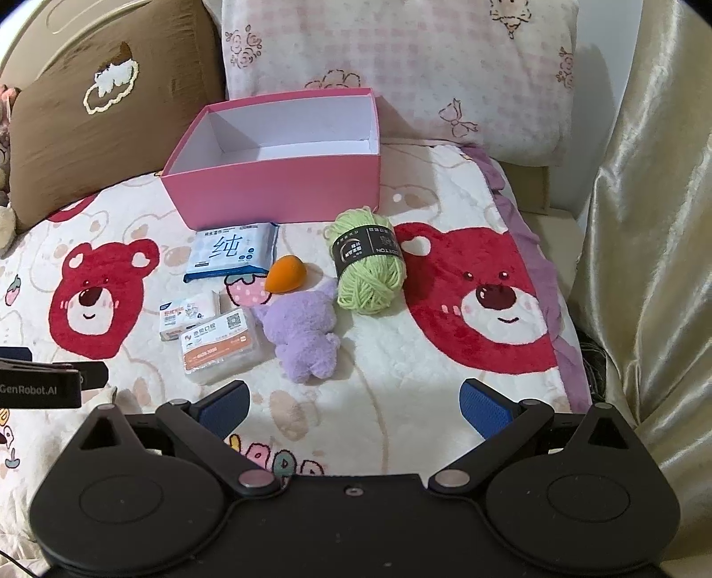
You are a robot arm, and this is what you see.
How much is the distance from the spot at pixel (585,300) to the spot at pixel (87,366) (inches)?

It comes to 29.2 inches.

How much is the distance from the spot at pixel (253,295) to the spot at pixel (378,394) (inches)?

It comes to 7.5 inches.

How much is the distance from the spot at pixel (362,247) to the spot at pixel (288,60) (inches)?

It comes to 14.2 inches.

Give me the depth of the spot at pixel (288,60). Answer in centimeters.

I'd say 41.3 centimeters.

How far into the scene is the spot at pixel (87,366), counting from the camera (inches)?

About 6.4 inches.

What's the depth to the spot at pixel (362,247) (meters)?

The depth is 0.332 meters.

